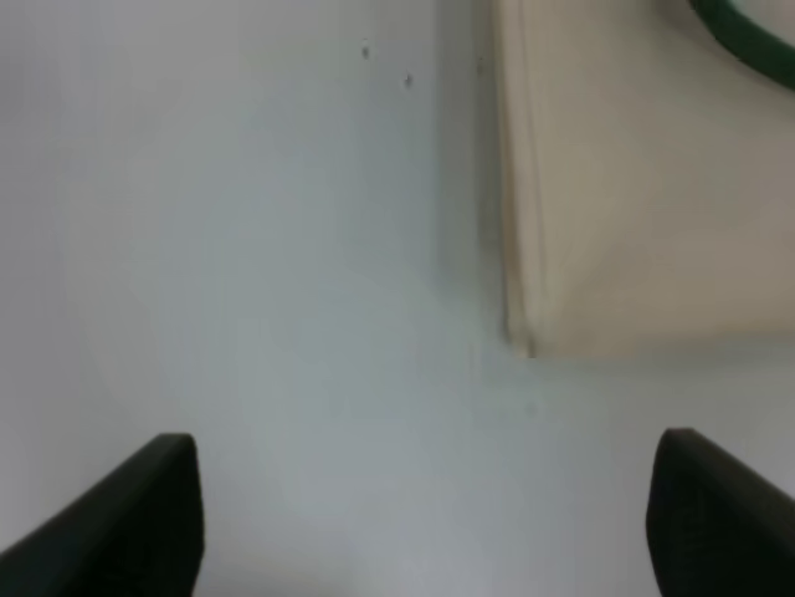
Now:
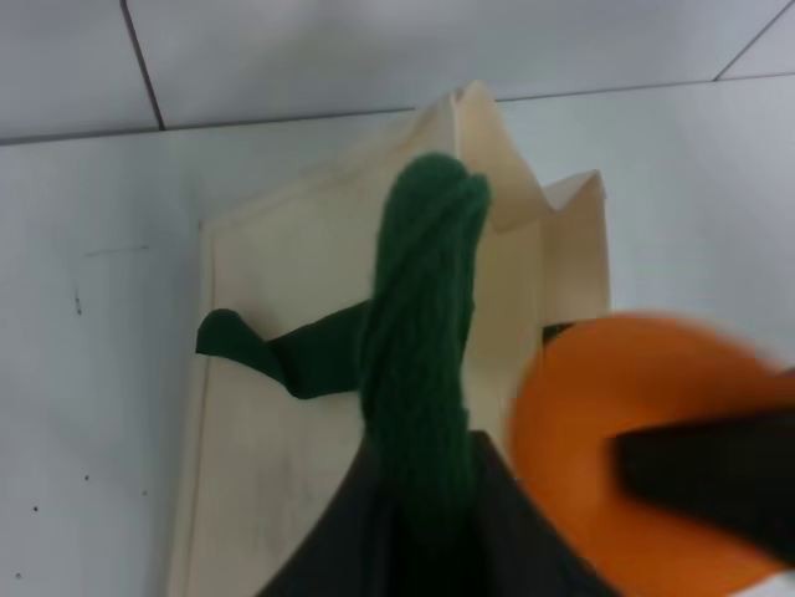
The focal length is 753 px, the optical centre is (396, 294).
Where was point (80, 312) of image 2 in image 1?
out of view
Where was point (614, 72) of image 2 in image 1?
out of view
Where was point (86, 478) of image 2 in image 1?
out of view
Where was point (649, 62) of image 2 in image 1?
out of view
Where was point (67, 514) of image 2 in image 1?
out of view
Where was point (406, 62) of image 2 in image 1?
out of view
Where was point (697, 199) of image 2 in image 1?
out of view
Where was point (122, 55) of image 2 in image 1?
out of view
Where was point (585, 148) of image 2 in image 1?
out of view
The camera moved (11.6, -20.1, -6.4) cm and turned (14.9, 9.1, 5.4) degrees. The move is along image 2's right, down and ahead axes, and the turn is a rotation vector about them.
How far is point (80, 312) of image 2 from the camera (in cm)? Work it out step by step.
In image 1: out of view, so can't triangulate
Estimated depth ≈ 48.4 cm
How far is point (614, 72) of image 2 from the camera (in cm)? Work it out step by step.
In image 1: out of view, so can't triangulate
Estimated depth ≈ 54.1 cm
